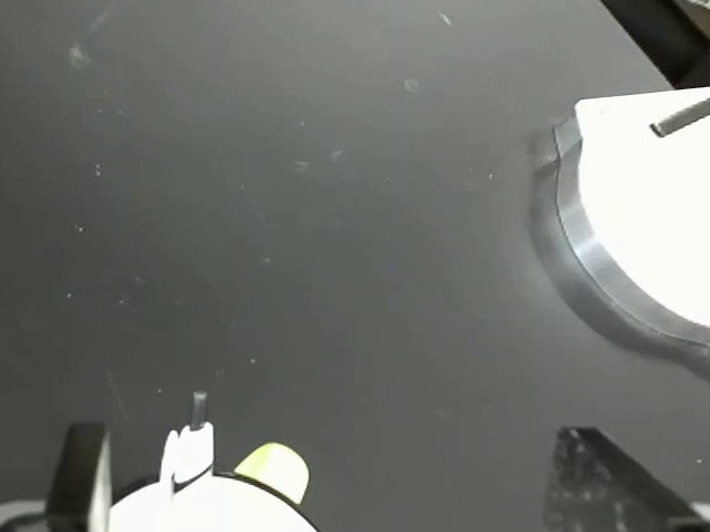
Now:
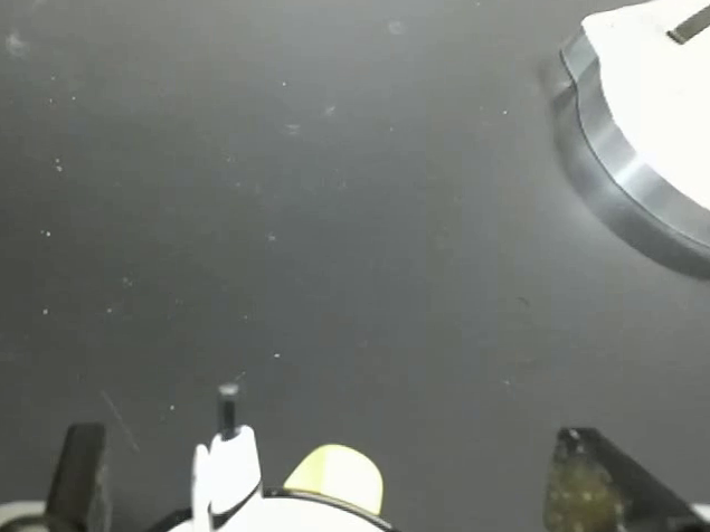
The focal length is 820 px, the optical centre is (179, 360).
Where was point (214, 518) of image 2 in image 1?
[175, 485]
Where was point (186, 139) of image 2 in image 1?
[208, 162]
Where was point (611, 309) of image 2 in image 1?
[544, 364]
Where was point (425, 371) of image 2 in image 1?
[374, 393]
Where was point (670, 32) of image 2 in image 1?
[653, 126]
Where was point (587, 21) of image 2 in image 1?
[580, 105]
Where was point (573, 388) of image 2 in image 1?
[496, 426]
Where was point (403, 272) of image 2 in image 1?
[372, 306]
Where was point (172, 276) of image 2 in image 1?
[177, 281]
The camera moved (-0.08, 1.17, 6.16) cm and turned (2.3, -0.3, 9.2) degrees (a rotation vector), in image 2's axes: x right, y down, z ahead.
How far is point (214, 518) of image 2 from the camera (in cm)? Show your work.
In image 1: (175, 485)
Lens distortion: small
With the camera's turn undone = (175, 485) rotated by (-2.3, 0.3, -9.2) degrees = (202, 517)
Shift in x = 202 - 214 = -12 px
Pixels from centre = 202 - 179 = 23 px
Depth = (focal length * move right - pixels from centre * move ahead) / shift = (820 * (-0.08) - 23 * 6.16) / (-12) = (-65.6 - 141.68) / (-12) = -207.28 / (-12) = 17.3 cm
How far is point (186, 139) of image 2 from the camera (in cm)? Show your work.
In image 1: (208, 162)
Lens distortion: small
With the camera's turn undone = (208, 162) rotated by (-2.3, 0.3, -9.2) degrees = (183, 194)
Shift in y = 194 - 139 = 55 px
Pixels from centre = 194 - 360 = -166 px
Depth = (focal length * move down - pixels from centre * move ahead) / shift = (820 * 1.17 - (-166) * 6.16) / 55 = (959.4 - (-1022.56)) / 55 = 1981.96 / 55 = 36.0 cm
